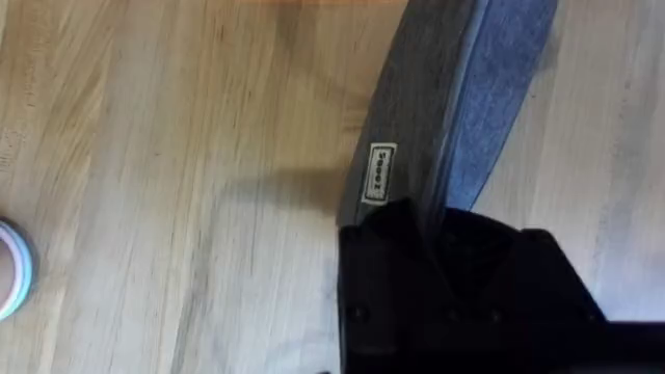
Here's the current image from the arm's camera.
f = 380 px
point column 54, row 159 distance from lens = 11.4 inches
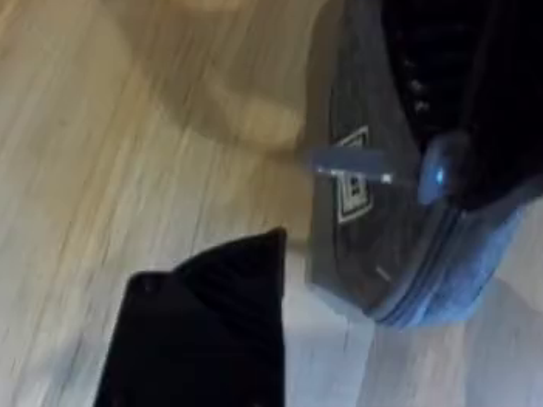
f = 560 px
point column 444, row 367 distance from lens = 10.3 inches
